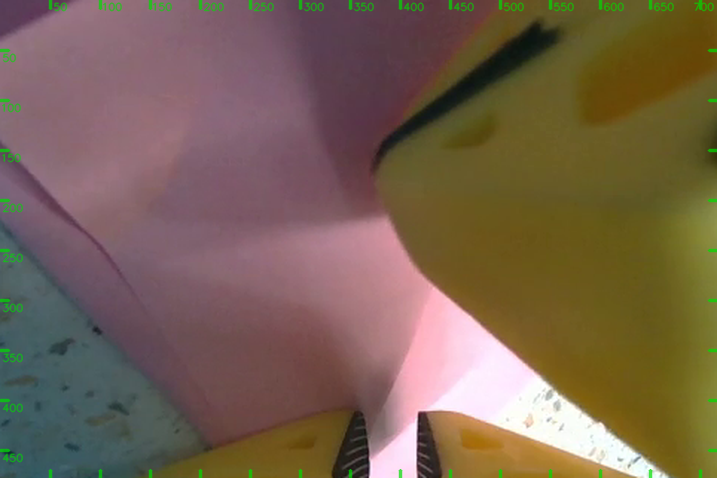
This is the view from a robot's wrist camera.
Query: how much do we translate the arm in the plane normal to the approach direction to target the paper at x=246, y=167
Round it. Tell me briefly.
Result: The move is 2 cm left and 5 cm up.
